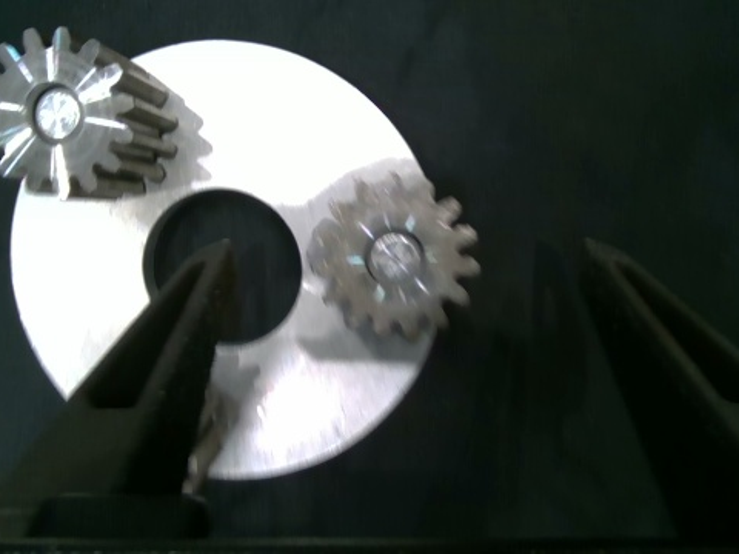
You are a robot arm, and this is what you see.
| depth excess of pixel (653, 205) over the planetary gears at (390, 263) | 3.1 centimeters |
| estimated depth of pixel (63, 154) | 12.5 centimeters |
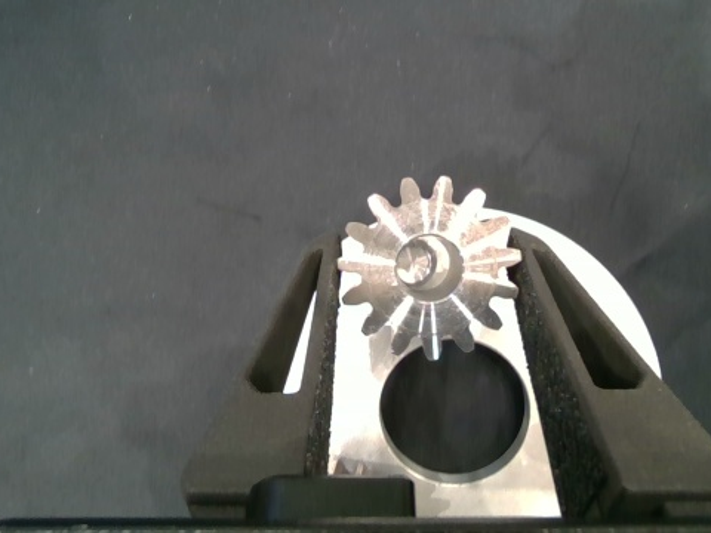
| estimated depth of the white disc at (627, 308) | 14.6 centimeters |
